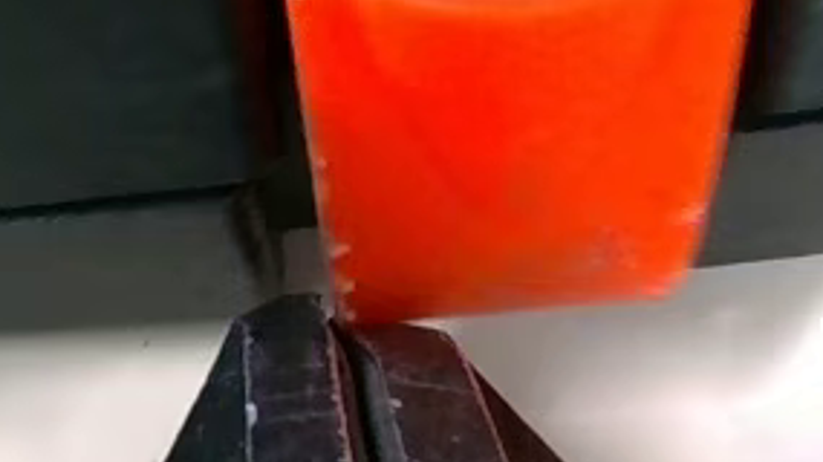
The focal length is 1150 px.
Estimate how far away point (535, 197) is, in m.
0.082
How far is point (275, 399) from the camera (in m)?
0.085
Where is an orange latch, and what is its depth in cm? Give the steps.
Position in the image: (518, 102)
Edge pixels: (305, 113), (741, 56)
Apparent size = √((741 - 305)² + (113 - 56)²) = 440 px
Physical size ≈ 2.9 cm
Distance from the camera = focal length × physical size / apparent size = 1150 × 2.9 / 440 = 7.6 cm
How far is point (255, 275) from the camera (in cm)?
10.1
